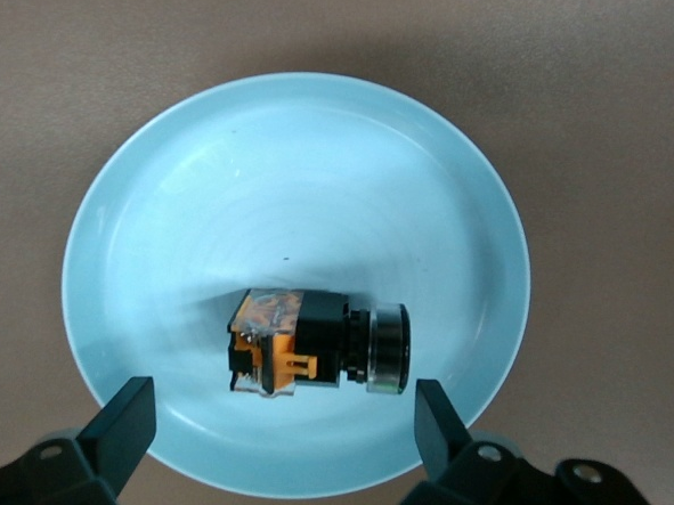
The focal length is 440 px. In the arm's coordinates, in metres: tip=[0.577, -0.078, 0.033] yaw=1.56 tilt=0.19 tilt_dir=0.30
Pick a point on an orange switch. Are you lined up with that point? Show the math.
Orange switch: pixel (322, 344)
Going straight down, the gripper lands at: (284, 398)
Offset right in the picture ≈ 0.014 m
Offset up in the picture ≈ 0.023 m
Picture right, in the arm's axes = (cos(yaw), sin(yaw)) = (cos(1.56), sin(1.56)) = (0.011, 1.000)
Picture up, in the arm's axes = (-sin(yaw), cos(yaw)) = (-1.000, 0.011)
Move = offset right × picture right + offset up × picture up = 0.014 × (0.011, 1.000) + 0.023 × (-1.000, 0.011) = (-0.023, 0.014) m
Goal = tip + move = (0.577, -0.078) + (-0.023, 0.014) = (0.554, -0.064) m
Length of the move = √((-0.023)² + 0.014²) = 0.027 m
Lined up (within 0.02 m)? 0.027 ≥ 0.02, so no
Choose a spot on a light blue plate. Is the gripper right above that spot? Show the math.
Light blue plate: pixel (286, 176)
Going straight down, the gripper lands at: (284, 398)
Offset right in the picture ≈ 0.003 m
Offset up in the picture ≈ 0.080 m
Picture right, in the arm's axes = (cos(yaw), sin(yaw)) = (cos(1.56), sin(1.56)) = (0.011, 1.000)
Picture up, in the arm's axes = (-sin(yaw), cos(yaw)) = (-1.000, 0.011)
Move = offset right × picture right + offset up × picture up = 0.003 × (0.011, 1.000) + 0.080 × (-1.000, 0.011) = (-0.080, 0.004) m
Goal = tip + move = (0.577, -0.078) + (-0.080, 0.004) = (0.497, -0.074) m
Length of the move = √((-0.080)² + 0.004²) = 0.080 m
Lined up (within 0.02 m)? 0.080 ≥ 0.02, so no
